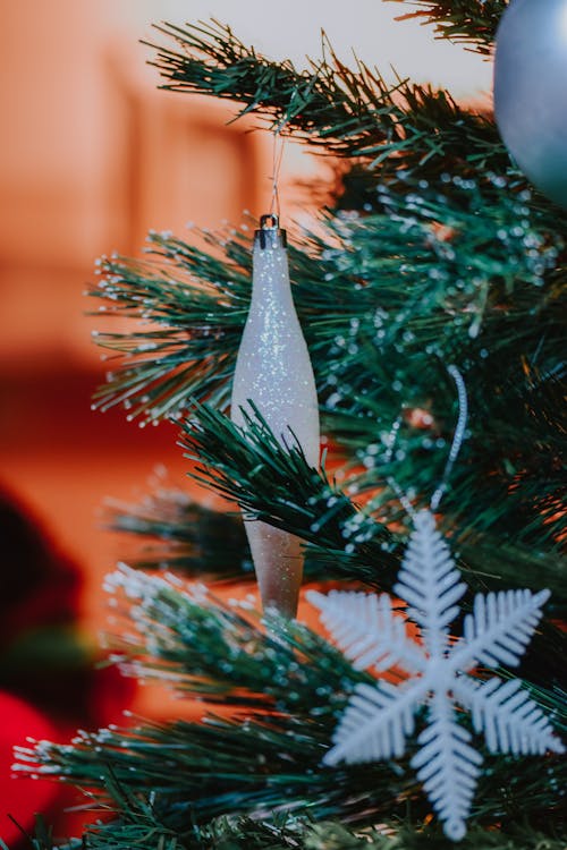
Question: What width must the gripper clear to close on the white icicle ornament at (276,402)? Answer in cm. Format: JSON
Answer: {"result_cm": 2.9}

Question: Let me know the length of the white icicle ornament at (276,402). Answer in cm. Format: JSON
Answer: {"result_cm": 13.6}

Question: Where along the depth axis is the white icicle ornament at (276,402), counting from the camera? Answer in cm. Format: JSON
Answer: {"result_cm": 46.9}

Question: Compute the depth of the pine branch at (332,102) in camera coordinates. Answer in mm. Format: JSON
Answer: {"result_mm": 502}

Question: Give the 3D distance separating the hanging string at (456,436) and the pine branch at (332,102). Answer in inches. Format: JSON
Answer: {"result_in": 6.0}

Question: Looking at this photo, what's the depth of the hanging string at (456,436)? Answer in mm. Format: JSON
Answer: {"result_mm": 415}

